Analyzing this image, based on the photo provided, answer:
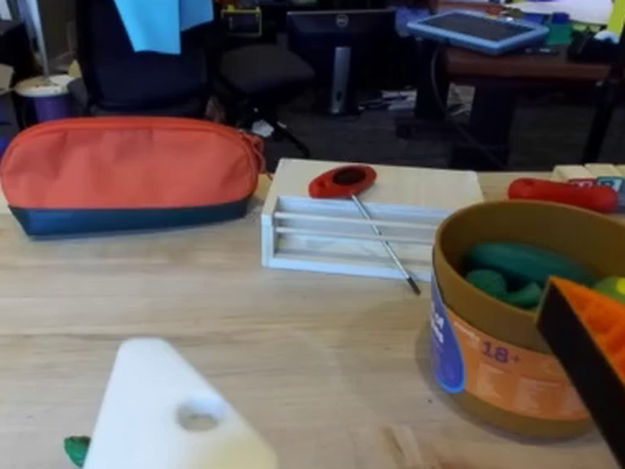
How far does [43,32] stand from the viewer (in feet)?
10.68

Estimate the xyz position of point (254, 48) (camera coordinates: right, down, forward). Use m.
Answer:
(-0.270, -0.845, 2.759)

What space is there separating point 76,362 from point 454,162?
143.2cm

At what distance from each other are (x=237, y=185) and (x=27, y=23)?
3214 mm

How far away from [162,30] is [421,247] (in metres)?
1.54

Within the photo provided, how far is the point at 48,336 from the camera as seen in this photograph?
1.397ft

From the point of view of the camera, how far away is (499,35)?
1.55 m

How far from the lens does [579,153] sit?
2947 mm

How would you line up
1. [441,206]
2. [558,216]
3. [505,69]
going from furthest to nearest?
[505,69], [441,206], [558,216]

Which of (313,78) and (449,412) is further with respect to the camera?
(313,78)

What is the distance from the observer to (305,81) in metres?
2.57

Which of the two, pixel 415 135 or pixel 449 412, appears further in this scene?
pixel 415 135

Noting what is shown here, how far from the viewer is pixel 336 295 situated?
1.598 ft

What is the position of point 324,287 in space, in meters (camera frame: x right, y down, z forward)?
(0.010, 0.044, 0.495)

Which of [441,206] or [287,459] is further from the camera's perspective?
[441,206]

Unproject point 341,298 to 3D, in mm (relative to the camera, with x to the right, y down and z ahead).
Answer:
(23, 52, 483)

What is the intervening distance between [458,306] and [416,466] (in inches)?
3.77

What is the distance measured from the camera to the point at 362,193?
0.52 m

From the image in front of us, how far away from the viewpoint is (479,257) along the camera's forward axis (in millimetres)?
410

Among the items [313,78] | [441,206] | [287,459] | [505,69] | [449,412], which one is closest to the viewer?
[287,459]

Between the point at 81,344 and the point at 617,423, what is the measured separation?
1.218ft

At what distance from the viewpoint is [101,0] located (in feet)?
5.79

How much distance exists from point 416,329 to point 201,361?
0.16m
